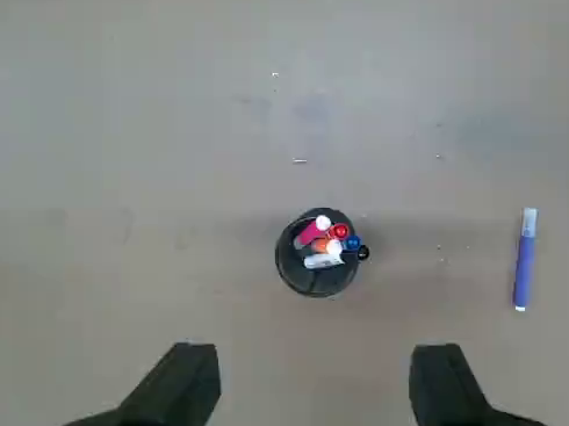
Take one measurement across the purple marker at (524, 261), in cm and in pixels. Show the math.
Actual span ≈ 13.4 cm
Edges: (520, 311), (530, 208)
Apparent span = √((530 − 520)² + (311 − 208)²) = 103 px
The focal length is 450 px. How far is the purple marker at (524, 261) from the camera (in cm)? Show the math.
Depth = focal length × actual span ÷ apparent span = 450 × 13.4 ÷ 103 = 58.5 cm
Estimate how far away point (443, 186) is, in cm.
56.2
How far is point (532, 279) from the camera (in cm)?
57.7
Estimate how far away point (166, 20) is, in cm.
53.8
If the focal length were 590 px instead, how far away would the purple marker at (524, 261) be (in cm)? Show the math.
Depth = focal length × actual span ÷ apparent span = 590 × 13.4 ÷ 103 = 76.8 cm
